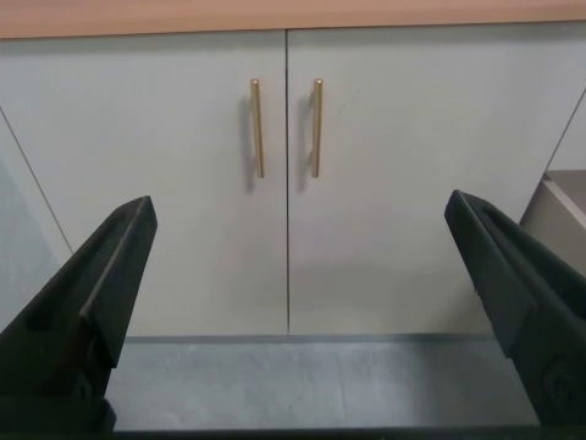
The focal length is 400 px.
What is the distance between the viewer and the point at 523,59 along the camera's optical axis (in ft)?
1.769

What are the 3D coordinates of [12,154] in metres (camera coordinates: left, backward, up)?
(0.435, -0.594, 0.101)

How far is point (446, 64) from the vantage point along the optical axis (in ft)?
1.762

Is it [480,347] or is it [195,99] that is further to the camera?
[480,347]

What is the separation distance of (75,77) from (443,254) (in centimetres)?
69.0

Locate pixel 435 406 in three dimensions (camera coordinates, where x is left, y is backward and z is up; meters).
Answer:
(-0.337, -0.952, -0.443)

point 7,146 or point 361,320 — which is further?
point 361,320

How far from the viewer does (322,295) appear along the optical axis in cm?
85.9

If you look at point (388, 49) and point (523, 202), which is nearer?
point (388, 49)

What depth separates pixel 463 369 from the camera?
3.341 ft

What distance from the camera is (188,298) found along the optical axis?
84.1 cm

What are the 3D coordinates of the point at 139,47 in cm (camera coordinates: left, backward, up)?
(19.6, -50.2, 22.1)

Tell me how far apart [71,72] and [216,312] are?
556 mm

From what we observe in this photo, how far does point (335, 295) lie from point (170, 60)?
56.4 cm

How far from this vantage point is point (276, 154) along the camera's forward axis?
62.0cm

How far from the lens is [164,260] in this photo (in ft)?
2.503

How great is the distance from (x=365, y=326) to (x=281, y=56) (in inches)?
25.73

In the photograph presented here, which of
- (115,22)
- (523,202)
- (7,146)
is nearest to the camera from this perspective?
(115,22)

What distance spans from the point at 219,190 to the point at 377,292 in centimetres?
41.6

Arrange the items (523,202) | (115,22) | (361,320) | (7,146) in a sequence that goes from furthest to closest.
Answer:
(361,320) > (523,202) > (7,146) > (115,22)

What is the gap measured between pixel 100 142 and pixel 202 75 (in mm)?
194

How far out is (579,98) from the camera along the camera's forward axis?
58.4 centimetres

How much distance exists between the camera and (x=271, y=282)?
82.3cm
